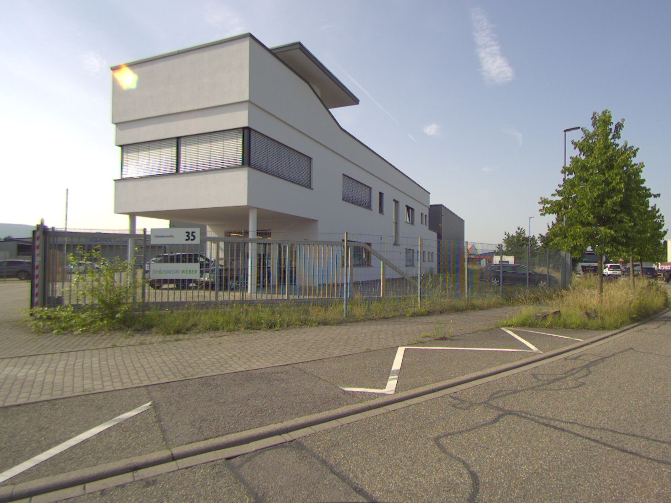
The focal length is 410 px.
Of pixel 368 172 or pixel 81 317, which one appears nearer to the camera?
pixel 81 317

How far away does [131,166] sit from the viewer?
762 inches

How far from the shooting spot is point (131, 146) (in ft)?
64.0

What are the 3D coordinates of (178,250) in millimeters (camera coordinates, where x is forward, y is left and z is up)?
(11012, 4098, 28)

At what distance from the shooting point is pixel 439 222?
5046cm

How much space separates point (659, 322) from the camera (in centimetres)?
988

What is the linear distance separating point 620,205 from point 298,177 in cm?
1392

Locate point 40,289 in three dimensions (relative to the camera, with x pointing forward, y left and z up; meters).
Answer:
(9.90, 6.80, -0.86)

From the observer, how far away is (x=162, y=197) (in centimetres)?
1844

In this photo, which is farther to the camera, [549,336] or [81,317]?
[81,317]

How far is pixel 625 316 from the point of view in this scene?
34.8 ft

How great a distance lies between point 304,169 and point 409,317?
13.0 meters

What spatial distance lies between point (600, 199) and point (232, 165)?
12.9 m

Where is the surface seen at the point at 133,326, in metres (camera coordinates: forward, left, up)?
(8.78, 4.17, -1.50)

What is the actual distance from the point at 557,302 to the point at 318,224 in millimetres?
13028

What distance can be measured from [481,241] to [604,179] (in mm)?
4124

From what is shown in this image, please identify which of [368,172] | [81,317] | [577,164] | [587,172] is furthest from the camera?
[368,172]

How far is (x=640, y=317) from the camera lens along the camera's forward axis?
36.5ft

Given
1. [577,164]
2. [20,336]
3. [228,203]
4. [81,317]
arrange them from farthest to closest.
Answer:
1. [228,203]
2. [577,164]
3. [81,317]
4. [20,336]

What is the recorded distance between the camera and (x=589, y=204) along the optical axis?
11.2 m

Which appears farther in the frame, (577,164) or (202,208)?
(202,208)

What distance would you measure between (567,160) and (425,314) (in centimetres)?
718

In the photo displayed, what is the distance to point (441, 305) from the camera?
40.2 feet
